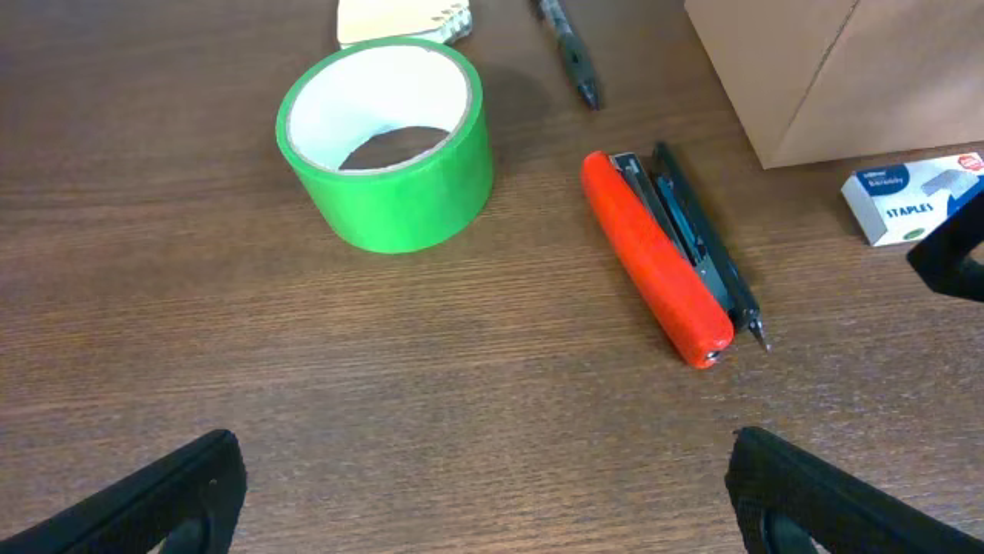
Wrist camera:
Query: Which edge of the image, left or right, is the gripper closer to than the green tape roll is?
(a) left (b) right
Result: (b) right
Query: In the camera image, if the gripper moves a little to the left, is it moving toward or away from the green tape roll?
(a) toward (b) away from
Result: (a) toward
